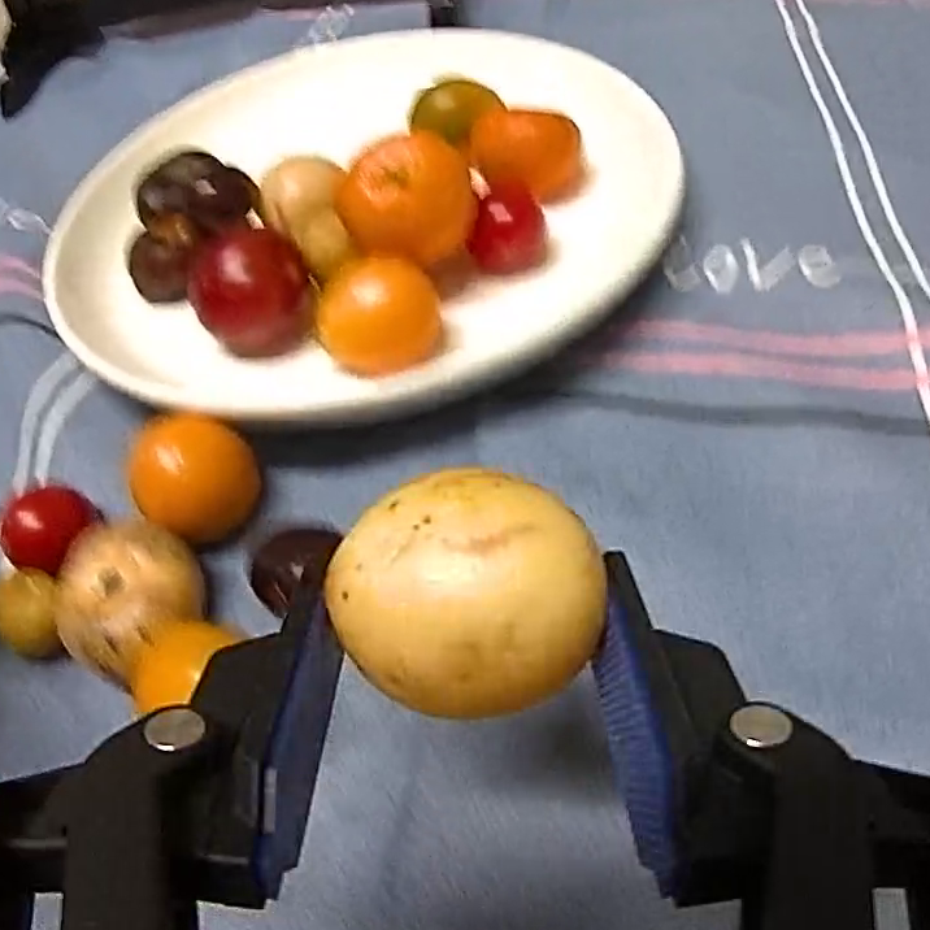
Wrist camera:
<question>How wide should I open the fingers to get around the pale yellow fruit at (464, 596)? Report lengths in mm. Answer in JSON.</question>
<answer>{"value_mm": 36}</answer>
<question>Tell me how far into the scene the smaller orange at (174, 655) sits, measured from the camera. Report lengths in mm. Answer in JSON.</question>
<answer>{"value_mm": 164}</answer>
